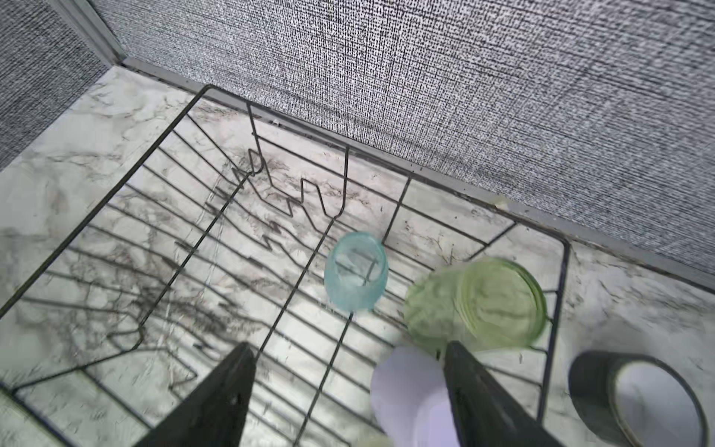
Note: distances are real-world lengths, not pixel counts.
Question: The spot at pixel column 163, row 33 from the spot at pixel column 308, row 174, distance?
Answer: 14.5 inches.

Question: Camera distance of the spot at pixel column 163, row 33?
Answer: 17.8 inches.

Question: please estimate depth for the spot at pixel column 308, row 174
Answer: 16.0 inches.

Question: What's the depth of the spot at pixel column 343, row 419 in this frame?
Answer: 11.2 inches.

